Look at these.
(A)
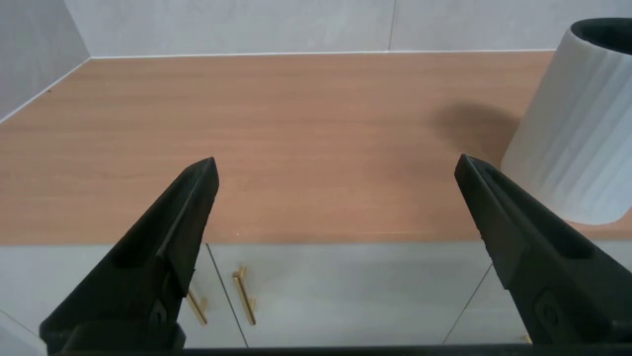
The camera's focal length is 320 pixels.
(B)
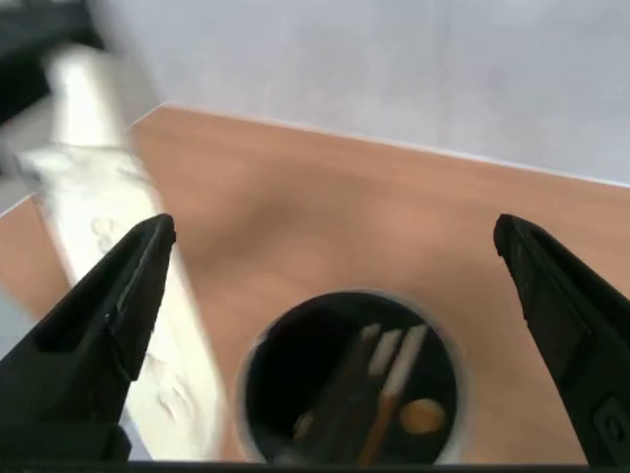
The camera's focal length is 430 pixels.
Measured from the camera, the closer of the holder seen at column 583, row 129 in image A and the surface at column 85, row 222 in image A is the holder seen at column 583, row 129 in image A.
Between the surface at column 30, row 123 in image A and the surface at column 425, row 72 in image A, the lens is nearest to the surface at column 30, row 123 in image A.
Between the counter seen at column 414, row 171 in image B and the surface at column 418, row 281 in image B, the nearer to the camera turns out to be the surface at column 418, row 281 in image B.
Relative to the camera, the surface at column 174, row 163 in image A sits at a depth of 48 centimetres.
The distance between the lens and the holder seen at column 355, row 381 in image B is 29 centimetres.
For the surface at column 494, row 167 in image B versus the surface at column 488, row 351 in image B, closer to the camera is the surface at column 488, row 351 in image B.
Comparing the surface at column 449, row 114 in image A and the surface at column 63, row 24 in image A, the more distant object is the surface at column 63, row 24 in image A.
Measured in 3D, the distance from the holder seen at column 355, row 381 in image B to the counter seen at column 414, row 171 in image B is 50 centimetres.
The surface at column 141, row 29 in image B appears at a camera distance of 96 centimetres.
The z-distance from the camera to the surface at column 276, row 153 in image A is 49 centimetres.
